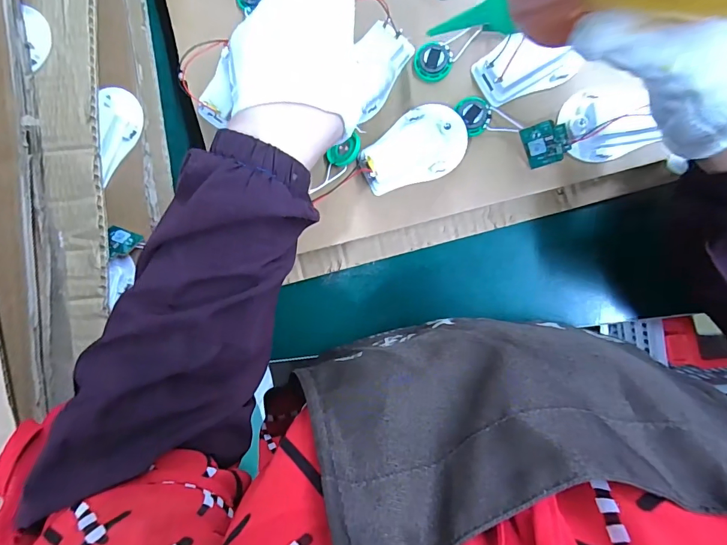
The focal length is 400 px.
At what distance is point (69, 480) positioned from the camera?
0.191 m

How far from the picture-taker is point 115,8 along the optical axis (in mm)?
323

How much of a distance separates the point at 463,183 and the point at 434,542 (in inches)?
9.14

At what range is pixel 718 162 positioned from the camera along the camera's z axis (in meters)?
0.206

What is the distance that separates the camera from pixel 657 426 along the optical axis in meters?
0.173

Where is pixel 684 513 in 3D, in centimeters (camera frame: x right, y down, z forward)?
(11.9, 9.0, 15.0)

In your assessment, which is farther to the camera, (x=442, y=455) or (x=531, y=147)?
(x=531, y=147)

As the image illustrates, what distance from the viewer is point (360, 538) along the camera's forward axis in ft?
0.489

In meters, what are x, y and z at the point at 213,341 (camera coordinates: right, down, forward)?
(-0.082, 0.038, 0.219)

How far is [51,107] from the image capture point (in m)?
0.296

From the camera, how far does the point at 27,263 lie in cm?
23.7

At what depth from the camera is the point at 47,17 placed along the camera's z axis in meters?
0.299

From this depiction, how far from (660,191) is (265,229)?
291 millimetres

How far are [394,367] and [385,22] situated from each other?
244 millimetres

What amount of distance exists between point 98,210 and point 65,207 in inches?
0.95

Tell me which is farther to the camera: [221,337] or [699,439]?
[221,337]

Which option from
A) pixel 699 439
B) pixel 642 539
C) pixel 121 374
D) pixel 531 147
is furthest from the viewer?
pixel 531 147

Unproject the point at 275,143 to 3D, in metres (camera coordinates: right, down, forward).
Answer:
(-0.049, -0.072, 0.223)

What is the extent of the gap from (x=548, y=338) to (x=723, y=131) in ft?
0.401

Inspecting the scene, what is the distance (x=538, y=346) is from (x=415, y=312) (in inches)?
5.60

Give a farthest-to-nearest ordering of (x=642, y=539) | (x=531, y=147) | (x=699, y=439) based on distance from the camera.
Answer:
(x=531, y=147) → (x=699, y=439) → (x=642, y=539)

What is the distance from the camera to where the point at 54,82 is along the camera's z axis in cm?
29.8

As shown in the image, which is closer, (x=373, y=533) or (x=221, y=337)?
(x=373, y=533)
